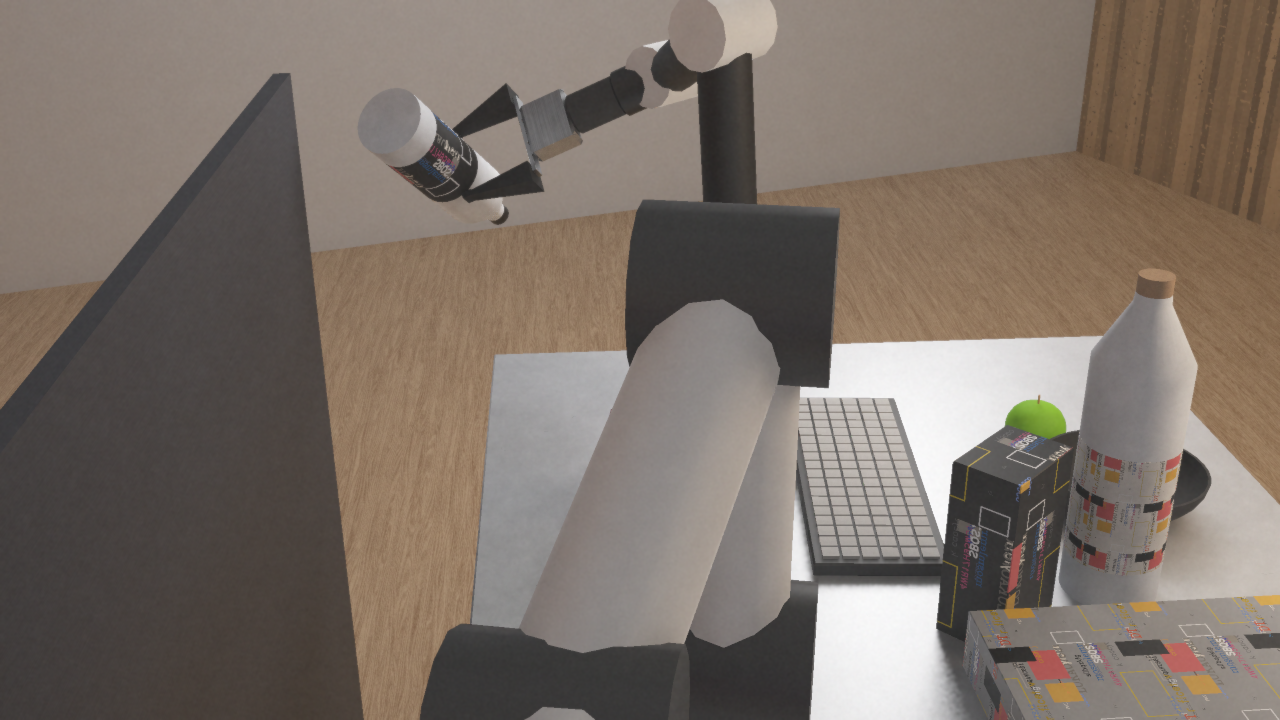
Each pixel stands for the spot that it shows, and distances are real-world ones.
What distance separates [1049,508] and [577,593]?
61.2 cm

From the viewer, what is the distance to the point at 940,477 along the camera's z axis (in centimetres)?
147.1

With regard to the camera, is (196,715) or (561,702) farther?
(196,715)

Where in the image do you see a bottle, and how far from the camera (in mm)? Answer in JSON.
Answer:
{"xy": [428, 155], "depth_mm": 1702}

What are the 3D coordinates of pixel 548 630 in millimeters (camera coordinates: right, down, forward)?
(-46, 135, 684)

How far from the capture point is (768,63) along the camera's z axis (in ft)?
14.241

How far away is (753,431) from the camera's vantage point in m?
0.766

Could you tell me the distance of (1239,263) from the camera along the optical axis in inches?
153.16

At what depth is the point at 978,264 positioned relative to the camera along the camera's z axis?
3897 millimetres

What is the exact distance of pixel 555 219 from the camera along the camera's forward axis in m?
4.275

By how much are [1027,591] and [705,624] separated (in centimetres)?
43.7

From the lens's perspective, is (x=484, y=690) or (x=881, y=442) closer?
(x=484, y=690)

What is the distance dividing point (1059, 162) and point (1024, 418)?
3567 millimetres

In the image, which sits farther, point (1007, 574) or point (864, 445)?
point (864, 445)

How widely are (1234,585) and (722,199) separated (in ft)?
2.083

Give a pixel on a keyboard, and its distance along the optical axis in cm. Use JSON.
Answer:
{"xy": [863, 491], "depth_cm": 141.7}

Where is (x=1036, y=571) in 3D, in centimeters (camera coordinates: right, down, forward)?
(34.4, 18.3, 118.8)

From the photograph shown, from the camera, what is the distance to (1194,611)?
1147 millimetres

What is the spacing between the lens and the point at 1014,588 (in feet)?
3.813
